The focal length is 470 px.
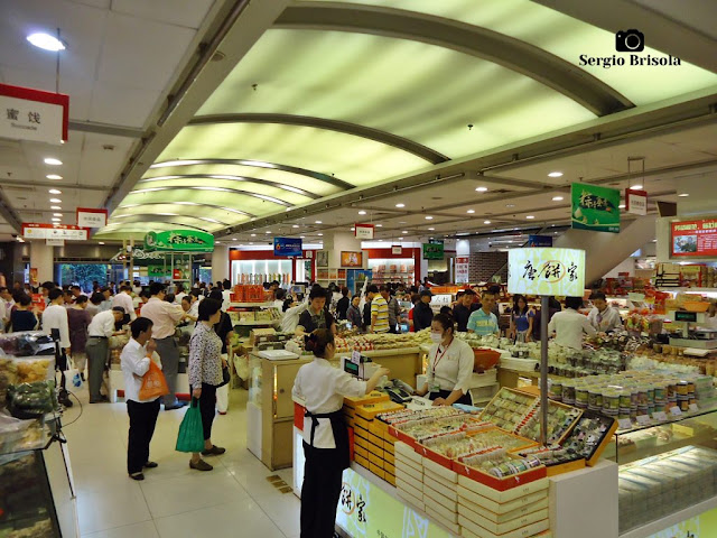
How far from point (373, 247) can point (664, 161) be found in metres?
19.4

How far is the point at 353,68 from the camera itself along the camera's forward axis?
19.4 feet

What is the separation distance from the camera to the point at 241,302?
1080 centimetres

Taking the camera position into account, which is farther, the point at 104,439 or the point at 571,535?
the point at 104,439

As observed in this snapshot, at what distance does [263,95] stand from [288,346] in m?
3.64

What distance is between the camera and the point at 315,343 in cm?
327

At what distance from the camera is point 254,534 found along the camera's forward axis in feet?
12.0

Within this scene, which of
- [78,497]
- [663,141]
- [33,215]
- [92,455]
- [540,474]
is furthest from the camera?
[33,215]

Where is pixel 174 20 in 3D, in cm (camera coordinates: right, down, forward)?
(-128, -172, 328)

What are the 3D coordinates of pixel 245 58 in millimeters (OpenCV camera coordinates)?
(-1327, -2475, 5559)

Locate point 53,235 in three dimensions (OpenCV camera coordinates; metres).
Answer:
(-7.81, -0.85, 12.06)

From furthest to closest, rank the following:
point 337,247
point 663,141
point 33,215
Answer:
1. point 337,247
2. point 33,215
3. point 663,141

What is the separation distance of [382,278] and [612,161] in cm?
1638

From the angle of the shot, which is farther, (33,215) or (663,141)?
(33,215)

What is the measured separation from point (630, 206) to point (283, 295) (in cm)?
742

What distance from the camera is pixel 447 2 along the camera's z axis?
4.45 metres

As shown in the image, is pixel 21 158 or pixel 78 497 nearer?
pixel 78 497

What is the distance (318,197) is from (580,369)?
9.75m

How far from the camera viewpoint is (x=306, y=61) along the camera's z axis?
224 inches

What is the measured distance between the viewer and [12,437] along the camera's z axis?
88.7 inches

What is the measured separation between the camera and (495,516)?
2.04m

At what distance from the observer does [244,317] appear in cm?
941

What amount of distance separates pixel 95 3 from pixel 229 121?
4378 mm
